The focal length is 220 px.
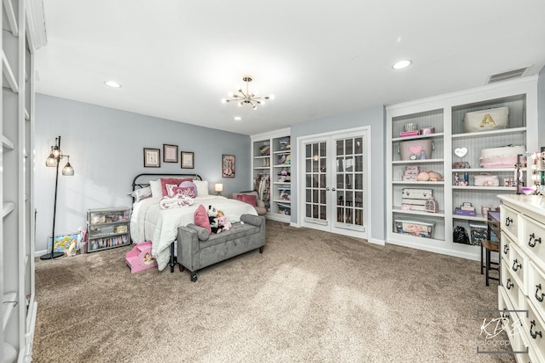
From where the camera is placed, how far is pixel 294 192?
5.10 meters

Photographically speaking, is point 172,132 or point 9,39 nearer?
point 9,39

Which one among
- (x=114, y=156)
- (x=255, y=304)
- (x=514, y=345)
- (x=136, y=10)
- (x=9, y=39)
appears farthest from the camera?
(x=114, y=156)

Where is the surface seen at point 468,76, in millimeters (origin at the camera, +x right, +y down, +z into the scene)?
(2372, -1265, 2693)

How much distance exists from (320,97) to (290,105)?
0.55 metres

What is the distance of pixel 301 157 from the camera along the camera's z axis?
4974 millimetres

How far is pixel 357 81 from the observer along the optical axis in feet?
9.27

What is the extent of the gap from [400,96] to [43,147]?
5.40 m

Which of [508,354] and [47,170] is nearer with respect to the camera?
[508,354]

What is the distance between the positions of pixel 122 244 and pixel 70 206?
989 millimetres

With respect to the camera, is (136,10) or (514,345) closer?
(514,345)

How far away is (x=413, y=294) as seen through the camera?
223 cm

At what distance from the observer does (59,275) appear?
2.60m

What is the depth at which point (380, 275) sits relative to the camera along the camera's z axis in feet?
8.66

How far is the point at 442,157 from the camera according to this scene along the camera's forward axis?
11.9 feet

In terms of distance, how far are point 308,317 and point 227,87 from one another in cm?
279

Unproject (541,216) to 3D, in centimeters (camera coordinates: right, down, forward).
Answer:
(123, 16, 102)

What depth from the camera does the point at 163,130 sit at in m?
4.55

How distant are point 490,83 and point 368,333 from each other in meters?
3.40

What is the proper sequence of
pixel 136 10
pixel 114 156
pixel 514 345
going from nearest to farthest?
pixel 514 345
pixel 136 10
pixel 114 156

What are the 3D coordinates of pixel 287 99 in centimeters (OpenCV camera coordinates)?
(24, -128, 346)

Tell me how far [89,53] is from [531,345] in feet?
12.7

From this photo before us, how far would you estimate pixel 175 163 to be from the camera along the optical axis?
15.6 feet
